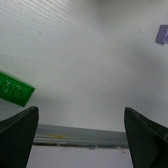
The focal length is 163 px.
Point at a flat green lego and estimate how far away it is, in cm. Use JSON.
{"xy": [5, 85], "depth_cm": 20.9}
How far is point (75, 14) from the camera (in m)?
0.230
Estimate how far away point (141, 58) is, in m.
0.327
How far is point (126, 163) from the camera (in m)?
0.427
